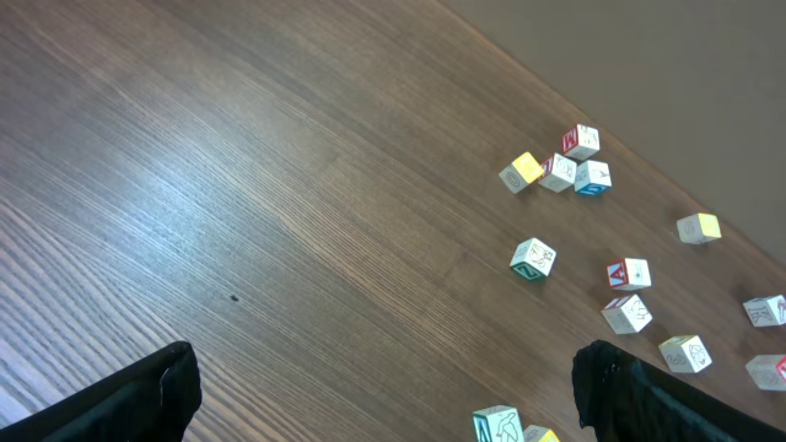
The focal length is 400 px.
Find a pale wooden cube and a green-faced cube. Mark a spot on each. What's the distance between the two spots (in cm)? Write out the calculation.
Pale wooden cube: at (765, 367), depth ≈ 45.3 cm
Green-faced cube: at (536, 255), depth ≈ 40.5 cm
Gap across the image ≈ 31.2 cm
Depth gap = 45.3 − 40.5 = 4.8 cm
Total distance = √(gap across the image² + depth gap²) = √(31.2² + 4.8²) = 31.6 cm
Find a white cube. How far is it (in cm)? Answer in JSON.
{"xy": [683, 350], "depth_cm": 41.7}
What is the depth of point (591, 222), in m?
0.479
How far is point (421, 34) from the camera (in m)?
0.510
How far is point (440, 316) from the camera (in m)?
0.386
